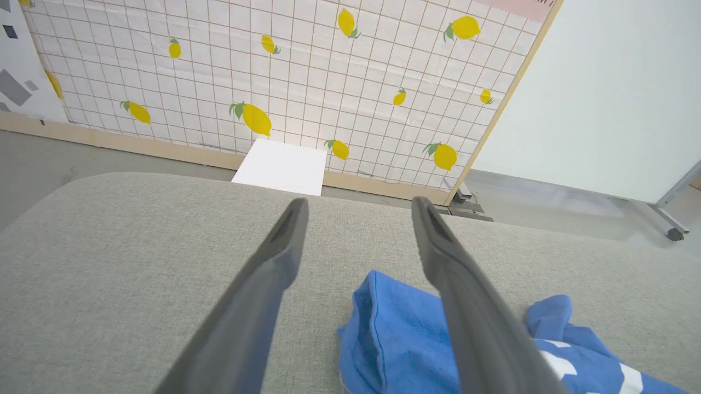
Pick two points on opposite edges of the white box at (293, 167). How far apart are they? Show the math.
Physical size ≈ 22.1 cm
Opposite edges: (243, 159), (324, 173)
Size in the image = √((324 − 243)² + (173 − 159)²) = 82 px
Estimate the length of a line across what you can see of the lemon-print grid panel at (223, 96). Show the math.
Physical size ≈ 123.1 cm
Opposite edges: (64, 96), (504, 96)
Size in the image = 504 − 64 = 440 px
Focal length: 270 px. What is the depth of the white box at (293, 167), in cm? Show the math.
Depth = focal length × physical size ÷ size in the image = 270 × 22.1 ÷ 82 = 72.8 cm
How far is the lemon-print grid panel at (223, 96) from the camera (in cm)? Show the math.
Depth = focal length × physical size ÷ size in the image = 270 × 123.1 ÷ 440 = 75.5 cm
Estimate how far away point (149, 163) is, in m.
0.82
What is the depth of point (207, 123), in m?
0.77
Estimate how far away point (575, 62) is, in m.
0.86
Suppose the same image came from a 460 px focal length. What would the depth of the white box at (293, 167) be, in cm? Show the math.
Depth = focal length × physical size ÷ size in the image = 460 × 22.1 ÷ 82 = 124.0 cm
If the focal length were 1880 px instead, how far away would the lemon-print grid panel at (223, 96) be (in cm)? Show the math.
Depth = focal length × physical size ÷ size in the image = 1880 × 123.1 ÷ 440 = 526.0 cm
